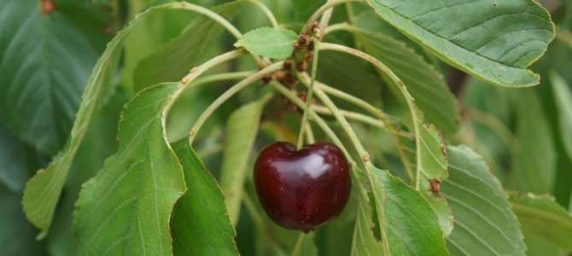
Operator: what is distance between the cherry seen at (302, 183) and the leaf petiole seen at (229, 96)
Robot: 3.9 cm.
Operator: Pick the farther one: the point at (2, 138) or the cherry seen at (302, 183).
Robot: The point at (2, 138).
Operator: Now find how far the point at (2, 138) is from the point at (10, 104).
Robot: 2.9 cm.
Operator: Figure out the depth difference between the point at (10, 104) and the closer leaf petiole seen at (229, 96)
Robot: 5.1 cm.
